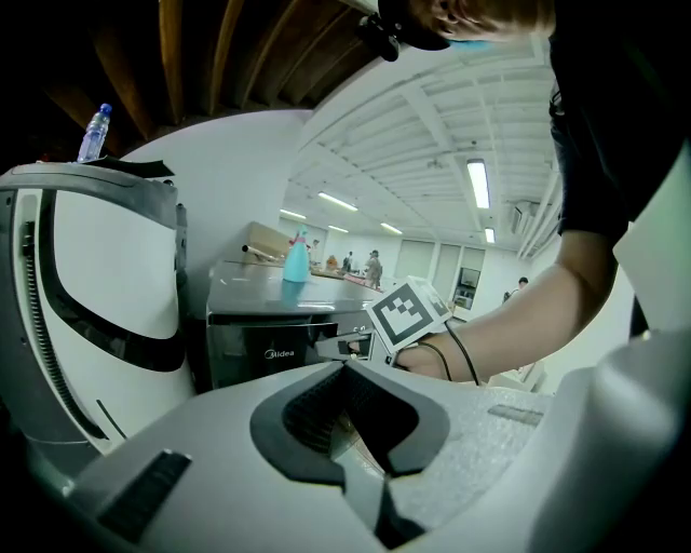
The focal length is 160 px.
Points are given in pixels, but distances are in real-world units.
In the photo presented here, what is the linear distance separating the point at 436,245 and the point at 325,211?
3.754 meters

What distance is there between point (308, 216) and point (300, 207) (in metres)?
0.376

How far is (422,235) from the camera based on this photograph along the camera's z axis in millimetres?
4941

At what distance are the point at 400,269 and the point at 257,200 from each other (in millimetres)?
4741

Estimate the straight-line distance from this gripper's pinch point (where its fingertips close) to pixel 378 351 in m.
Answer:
0.079

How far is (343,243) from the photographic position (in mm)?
5474

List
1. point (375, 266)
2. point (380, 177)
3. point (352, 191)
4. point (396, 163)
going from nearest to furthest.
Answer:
1. point (396, 163)
2. point (380, 177)
3. point (352, 191)
4. point (375, 266)

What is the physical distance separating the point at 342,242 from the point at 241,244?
4252mm

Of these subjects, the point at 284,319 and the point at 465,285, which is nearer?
the point at 284,319

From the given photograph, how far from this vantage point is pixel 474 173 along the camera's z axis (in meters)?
1.400

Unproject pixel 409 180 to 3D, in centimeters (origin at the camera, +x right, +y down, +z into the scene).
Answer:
(122.4, -177.0, 264.9)

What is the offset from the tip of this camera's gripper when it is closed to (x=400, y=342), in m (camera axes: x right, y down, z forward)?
(0.052, 0.018, 0.051)

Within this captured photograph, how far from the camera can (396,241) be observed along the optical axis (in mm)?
5099

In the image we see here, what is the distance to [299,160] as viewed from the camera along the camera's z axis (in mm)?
2726

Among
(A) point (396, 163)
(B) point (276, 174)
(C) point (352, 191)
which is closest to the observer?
(B) point (276, 174)

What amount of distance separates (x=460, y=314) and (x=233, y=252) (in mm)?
5620

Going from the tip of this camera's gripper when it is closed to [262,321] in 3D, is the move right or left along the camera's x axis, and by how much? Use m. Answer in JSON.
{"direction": "left", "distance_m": 0.141}

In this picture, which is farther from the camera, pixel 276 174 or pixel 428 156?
pixel 428 156

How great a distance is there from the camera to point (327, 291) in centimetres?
49.6

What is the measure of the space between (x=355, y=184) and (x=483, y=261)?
4.391m

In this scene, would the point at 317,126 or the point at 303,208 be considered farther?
the point at 303,208

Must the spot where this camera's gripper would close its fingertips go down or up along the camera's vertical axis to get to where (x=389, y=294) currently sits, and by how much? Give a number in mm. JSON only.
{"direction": "up", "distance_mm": 32}

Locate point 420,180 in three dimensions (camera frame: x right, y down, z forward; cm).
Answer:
(137.8, -171.2, 252.1)

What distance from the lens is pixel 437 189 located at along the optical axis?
8.448 feet

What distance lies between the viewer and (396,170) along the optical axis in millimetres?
2436

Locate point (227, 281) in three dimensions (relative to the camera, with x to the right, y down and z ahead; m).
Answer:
(-0.287, 0.014, 0.350)

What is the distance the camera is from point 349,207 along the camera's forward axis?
4.275 meters
